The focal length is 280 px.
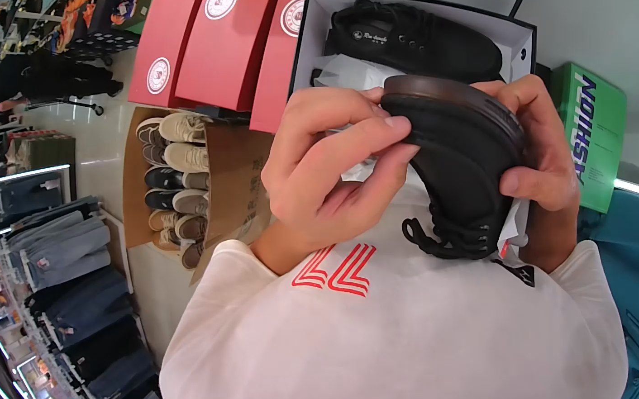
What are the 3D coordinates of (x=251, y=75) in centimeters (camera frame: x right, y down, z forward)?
(-14.2, -25.1, 51.8)

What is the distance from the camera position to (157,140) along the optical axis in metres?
0.967

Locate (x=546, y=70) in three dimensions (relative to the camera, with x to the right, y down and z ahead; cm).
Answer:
(60.8, -34.2, 49.9)

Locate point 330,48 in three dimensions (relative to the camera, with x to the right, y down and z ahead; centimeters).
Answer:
(1.5, -24.7, 40.8)

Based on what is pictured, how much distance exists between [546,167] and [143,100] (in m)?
0.841

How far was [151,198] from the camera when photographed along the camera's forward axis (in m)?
1.158

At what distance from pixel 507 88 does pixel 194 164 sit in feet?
3.280

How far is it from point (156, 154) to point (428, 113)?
3.742 feet

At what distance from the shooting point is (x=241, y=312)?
233 mm

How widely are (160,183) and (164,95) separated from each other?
59.0 cm

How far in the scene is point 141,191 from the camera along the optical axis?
1.087 metres

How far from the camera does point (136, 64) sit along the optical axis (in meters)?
0.606

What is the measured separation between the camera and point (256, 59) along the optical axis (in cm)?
50.7

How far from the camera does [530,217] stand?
0.849 ft

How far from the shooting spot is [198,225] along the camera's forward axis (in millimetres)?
1063

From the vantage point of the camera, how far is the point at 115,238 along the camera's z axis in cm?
233.5
